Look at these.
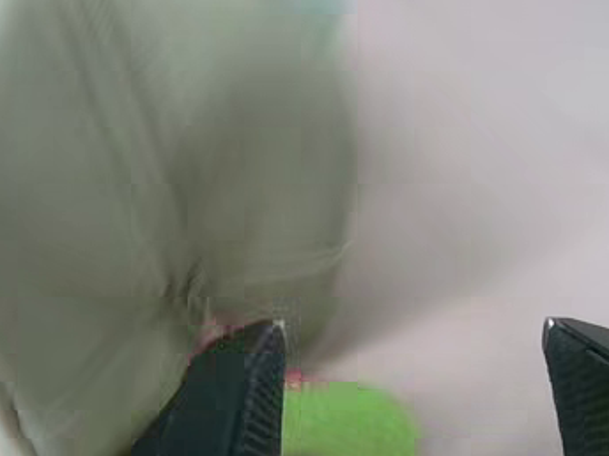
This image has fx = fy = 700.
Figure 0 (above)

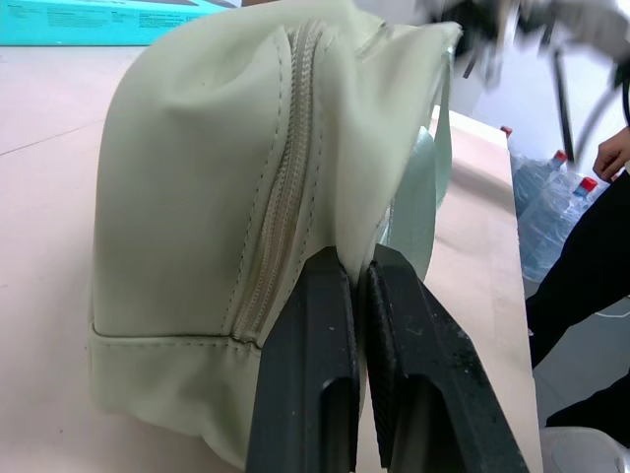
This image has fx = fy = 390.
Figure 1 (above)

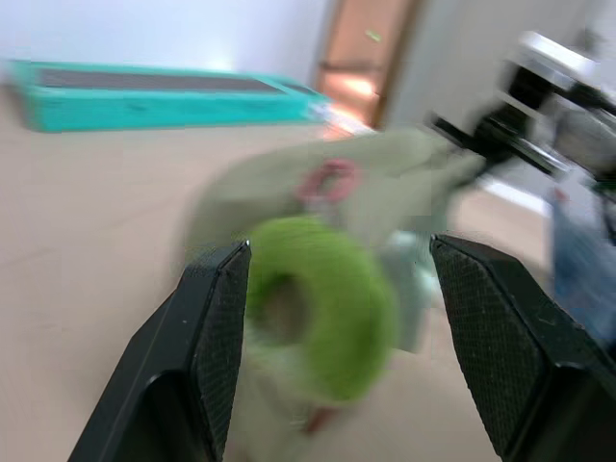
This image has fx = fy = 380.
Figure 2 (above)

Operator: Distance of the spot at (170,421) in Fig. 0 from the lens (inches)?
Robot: 2.8 inches
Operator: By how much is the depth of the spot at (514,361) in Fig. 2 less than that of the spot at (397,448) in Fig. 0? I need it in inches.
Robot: 4.8 inches
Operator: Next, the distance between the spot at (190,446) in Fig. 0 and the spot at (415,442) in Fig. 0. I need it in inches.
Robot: 5.2 inches
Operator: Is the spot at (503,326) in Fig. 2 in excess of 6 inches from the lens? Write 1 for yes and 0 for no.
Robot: 0
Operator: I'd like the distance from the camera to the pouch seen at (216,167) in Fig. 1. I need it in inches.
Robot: 3.8 inches
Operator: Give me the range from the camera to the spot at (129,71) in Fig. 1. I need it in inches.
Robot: 4.0 inches
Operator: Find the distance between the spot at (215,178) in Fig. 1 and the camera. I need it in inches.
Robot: 3.8 inches
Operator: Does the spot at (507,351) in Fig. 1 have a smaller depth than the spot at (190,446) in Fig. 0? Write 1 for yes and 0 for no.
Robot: 0
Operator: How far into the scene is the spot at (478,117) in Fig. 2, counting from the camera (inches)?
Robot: 11.9 inches
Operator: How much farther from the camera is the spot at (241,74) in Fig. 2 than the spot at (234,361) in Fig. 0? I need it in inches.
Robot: 26.7 inches
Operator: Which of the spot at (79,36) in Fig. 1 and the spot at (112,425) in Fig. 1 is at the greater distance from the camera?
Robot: the spot at (79,36) in Fig. 1
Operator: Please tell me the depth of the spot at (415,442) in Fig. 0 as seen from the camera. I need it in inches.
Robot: 7.3 inches
